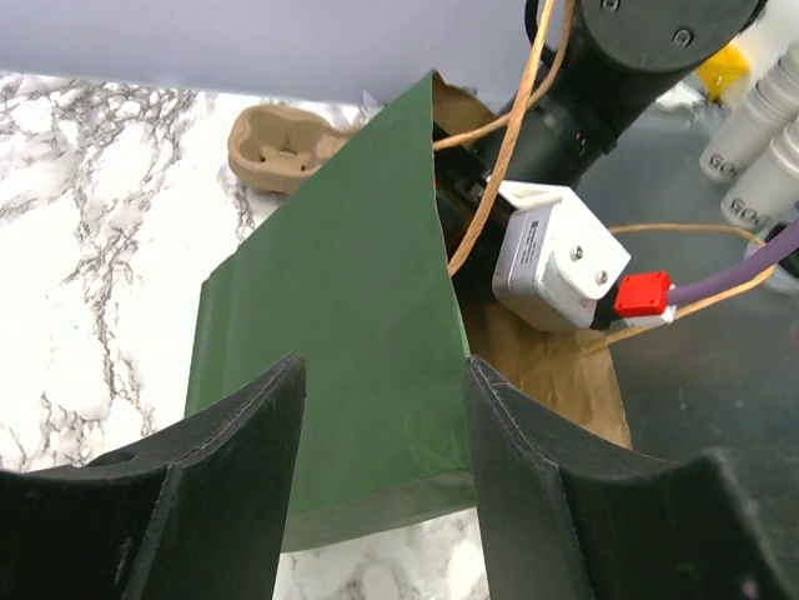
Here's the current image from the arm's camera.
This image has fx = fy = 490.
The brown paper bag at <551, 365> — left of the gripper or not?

no

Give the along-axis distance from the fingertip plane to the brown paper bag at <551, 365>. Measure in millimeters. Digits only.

66

